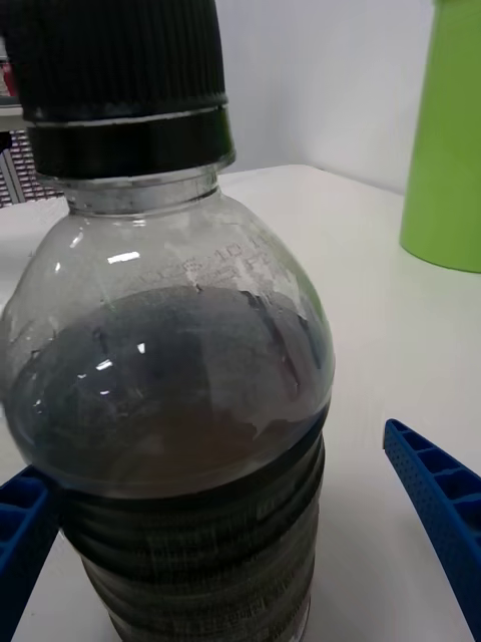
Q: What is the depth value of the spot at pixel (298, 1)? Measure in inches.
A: Somewhere near 28.7 inches.
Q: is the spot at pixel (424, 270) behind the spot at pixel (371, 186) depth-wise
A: No
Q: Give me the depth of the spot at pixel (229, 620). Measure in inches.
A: The spot at pixel (229, 620) sits about 3.5 inches away.
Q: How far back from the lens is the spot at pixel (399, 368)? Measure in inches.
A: 10.4 inches.
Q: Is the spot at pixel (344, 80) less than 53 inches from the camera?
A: Yes
